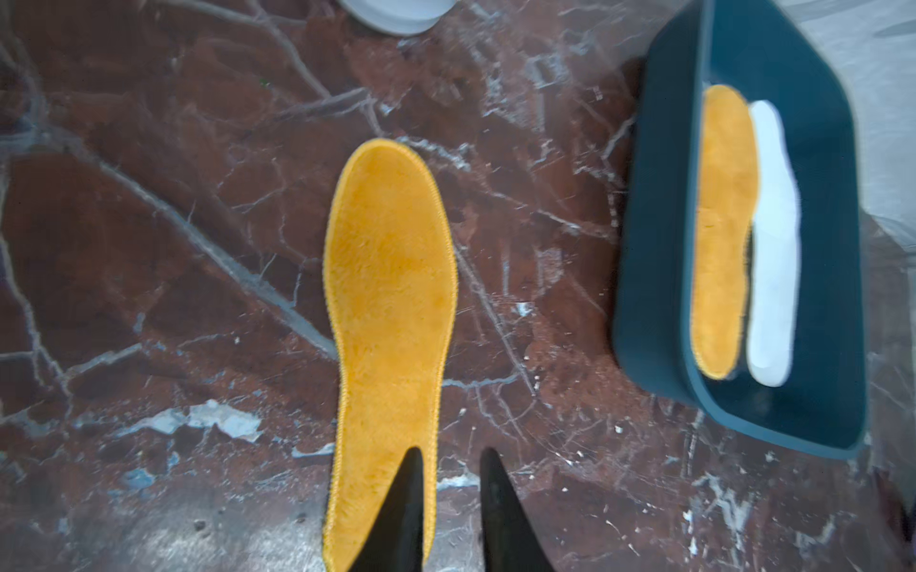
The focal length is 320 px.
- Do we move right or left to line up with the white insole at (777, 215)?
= right
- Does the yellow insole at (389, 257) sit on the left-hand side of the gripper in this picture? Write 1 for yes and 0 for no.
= 1
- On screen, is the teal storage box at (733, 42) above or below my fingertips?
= above
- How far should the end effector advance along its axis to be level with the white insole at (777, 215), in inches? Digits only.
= 8.7
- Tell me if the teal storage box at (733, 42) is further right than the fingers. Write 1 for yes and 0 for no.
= 1
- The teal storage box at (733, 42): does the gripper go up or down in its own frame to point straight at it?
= up
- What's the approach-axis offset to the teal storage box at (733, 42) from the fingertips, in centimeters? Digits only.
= 31.2
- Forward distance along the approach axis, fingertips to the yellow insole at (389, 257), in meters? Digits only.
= 0.116
